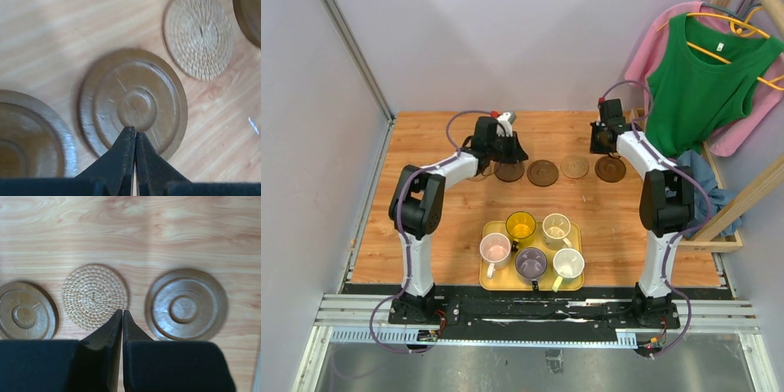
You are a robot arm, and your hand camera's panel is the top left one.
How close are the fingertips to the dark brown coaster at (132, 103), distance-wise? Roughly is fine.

9 centimeters

